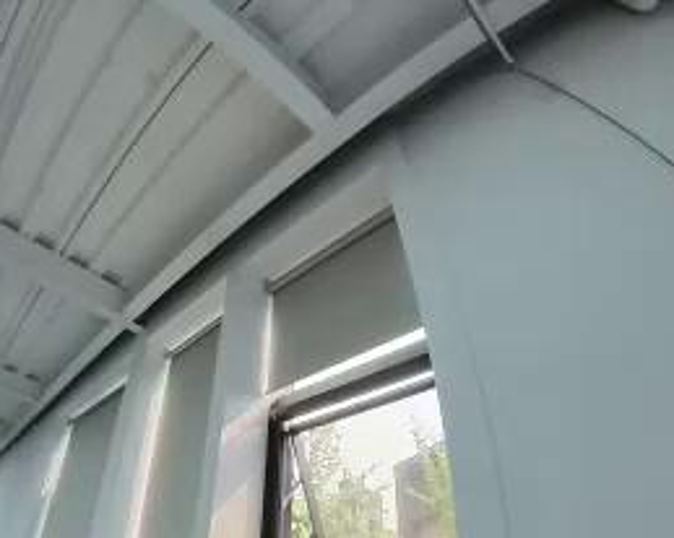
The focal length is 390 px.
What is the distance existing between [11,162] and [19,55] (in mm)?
574

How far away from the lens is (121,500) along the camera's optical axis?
4.972ft

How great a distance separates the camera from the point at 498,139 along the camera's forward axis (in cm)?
125.3

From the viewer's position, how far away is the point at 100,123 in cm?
158.2

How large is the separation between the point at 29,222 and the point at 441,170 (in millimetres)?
2086

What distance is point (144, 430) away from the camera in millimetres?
1850

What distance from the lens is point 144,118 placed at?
1606 millimetres

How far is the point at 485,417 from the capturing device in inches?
30.65

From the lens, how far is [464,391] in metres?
0.84

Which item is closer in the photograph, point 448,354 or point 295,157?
point 448,354

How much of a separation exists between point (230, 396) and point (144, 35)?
143.7 cm

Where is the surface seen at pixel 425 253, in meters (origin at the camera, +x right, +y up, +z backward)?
(0.247, 0.046, -1.158)

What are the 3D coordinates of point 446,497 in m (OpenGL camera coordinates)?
(0.387, -0.705, -1.151)

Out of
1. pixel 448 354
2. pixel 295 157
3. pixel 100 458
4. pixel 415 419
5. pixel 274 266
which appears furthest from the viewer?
pixel 100 458

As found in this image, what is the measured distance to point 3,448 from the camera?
11.067 ft

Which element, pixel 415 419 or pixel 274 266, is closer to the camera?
pixel 415 419

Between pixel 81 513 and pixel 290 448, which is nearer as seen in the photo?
pixel 290 448

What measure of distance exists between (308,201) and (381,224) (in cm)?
32.0

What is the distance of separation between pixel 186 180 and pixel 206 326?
0.79 m

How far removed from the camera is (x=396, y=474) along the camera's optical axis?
1.28 m

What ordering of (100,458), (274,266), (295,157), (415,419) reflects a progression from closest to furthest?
(415,419), (295,157), (274,266), (100,458)

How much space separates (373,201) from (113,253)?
1.50 metres

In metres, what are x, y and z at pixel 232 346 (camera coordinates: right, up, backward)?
(-0.402, -0.299, -1.492)
